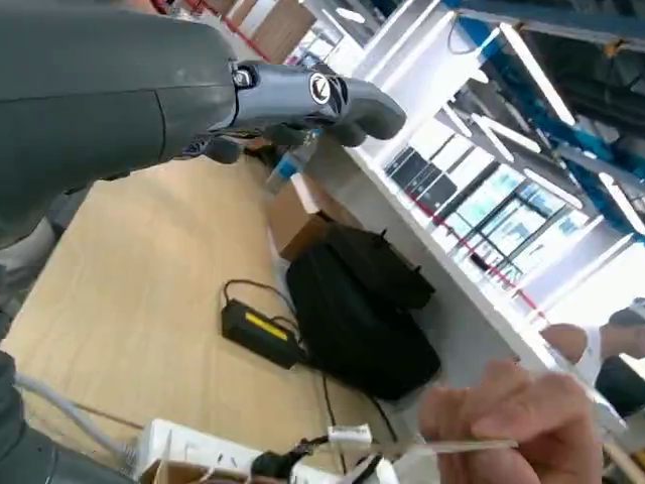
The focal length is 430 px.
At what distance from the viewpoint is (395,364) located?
62.3 cm

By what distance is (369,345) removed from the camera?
596 millimetres

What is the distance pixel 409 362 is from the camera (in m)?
0.632

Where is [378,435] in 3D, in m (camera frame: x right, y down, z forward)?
(0.075, 0.263, 0.589)

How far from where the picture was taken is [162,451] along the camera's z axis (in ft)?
0.999

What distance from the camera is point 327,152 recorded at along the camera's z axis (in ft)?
4.048

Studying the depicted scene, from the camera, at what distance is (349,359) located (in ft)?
1.962

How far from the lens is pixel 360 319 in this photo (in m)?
0.594

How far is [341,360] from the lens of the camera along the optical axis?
597 millimetres

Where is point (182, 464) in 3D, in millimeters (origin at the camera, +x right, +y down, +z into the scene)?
(-87, 139, 264)

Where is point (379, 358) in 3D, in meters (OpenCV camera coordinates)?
(0.079, 0.163, 0.608)

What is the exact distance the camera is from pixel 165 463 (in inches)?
10.14
